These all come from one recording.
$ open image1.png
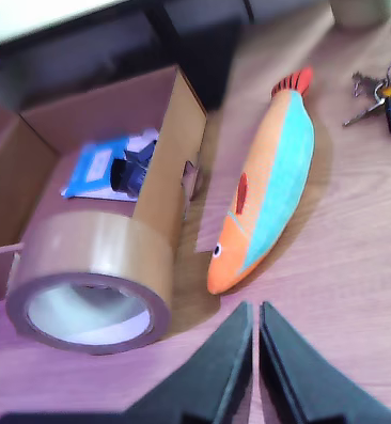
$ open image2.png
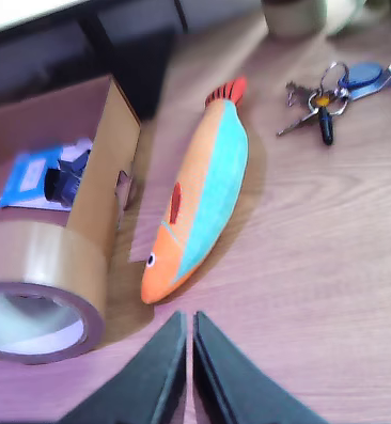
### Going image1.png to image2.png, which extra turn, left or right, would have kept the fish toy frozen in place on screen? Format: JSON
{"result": "left"}

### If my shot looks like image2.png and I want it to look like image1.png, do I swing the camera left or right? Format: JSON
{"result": "left"}

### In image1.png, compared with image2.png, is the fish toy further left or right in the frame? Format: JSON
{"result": "right"}

